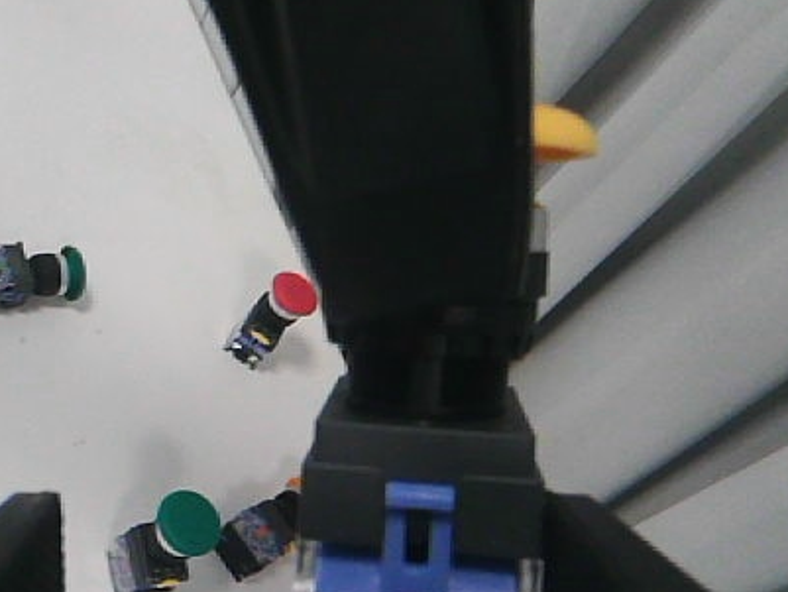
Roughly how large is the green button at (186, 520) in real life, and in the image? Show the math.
Actual size ~ 3.9 cm
Opposite edges: (164, 498), (214, 548)
Size in pixels = sqrt((214 - 164)**2 + (548 - 498)**2) = 71 px
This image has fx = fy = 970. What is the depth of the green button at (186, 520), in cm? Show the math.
Distance from the camera = focal length * actual size / size in pixels = 970 * 3.9 / 71 = 53.3 cm
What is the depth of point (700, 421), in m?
0.562
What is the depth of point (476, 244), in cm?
10.9
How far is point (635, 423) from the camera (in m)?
0.586
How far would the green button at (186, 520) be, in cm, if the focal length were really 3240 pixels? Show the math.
Distance from the camera = focal length * actual size / size in pixels = 3240 * 3.9 / 71 = 178.0 cm
